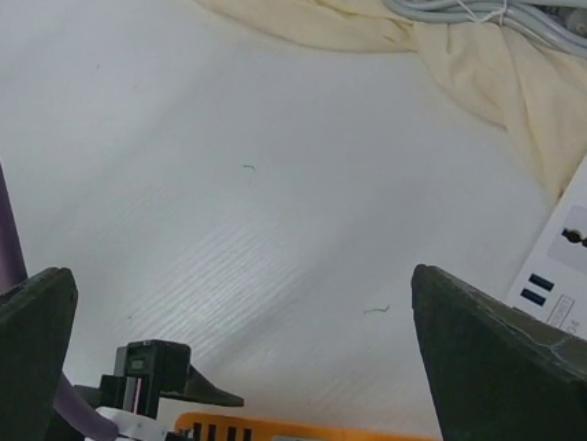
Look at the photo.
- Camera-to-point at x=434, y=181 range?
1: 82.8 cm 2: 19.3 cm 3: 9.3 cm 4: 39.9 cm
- 4
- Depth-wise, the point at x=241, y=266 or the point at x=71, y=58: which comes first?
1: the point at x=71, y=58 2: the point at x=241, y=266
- 2
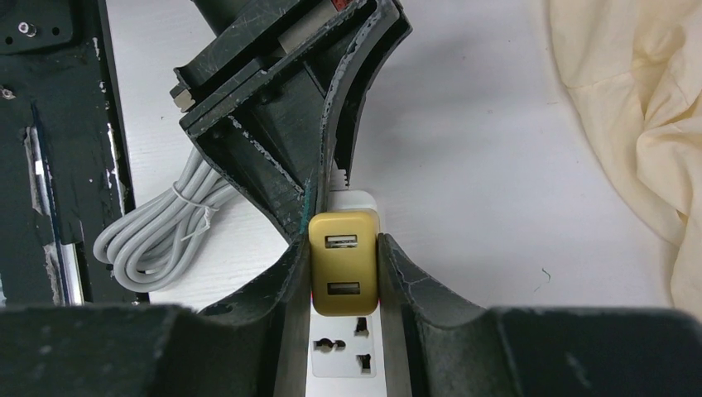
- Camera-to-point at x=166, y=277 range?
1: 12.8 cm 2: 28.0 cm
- 2
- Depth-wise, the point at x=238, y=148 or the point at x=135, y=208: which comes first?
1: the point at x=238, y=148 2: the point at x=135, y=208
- 1
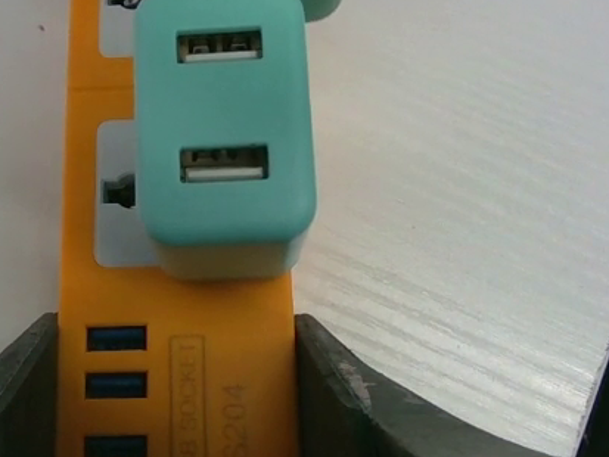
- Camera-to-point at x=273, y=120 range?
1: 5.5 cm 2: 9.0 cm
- 2
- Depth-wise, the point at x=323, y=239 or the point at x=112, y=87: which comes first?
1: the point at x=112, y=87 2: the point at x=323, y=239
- 1
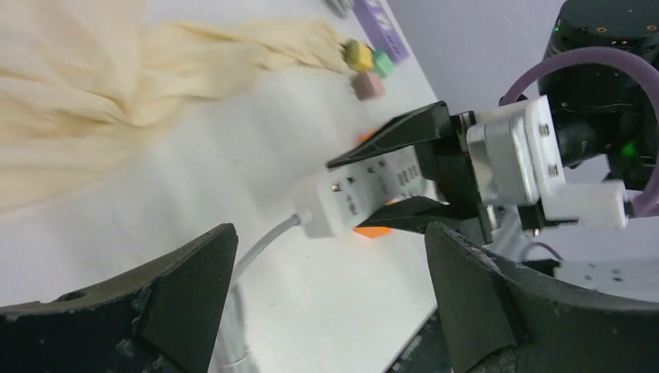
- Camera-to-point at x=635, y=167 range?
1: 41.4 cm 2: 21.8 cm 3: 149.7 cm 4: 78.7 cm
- 2
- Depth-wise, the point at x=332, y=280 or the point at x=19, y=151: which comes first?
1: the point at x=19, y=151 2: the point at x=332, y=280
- 1
